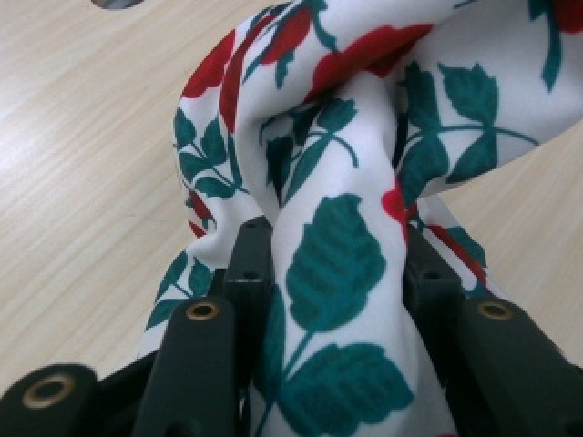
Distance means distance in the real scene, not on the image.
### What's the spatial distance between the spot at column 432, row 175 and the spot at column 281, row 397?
2 inches

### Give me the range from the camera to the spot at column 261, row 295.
3 inches

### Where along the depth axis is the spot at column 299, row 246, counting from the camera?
3 inches

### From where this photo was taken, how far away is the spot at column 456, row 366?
3 inches

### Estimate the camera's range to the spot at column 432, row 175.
3 inches

